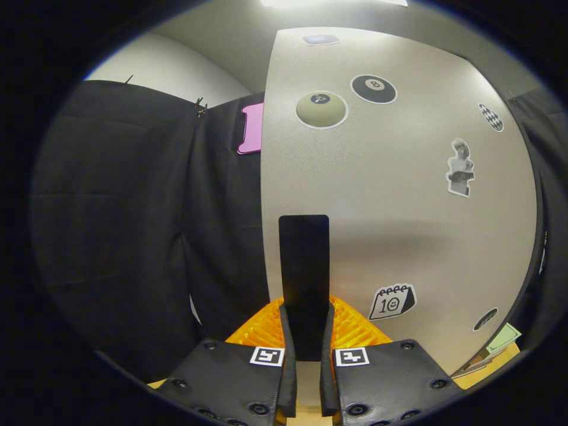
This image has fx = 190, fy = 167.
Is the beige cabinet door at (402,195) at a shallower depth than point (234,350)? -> No
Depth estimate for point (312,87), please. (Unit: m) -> It's 0.139 meters away.
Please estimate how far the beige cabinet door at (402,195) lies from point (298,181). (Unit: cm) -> ~8.1 centimeters
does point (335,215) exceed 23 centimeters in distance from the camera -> No
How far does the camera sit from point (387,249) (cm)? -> Depth: 12.5 centimeters.
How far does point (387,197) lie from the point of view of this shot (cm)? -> Roughly 12.5 centimeters from the viewpoint.
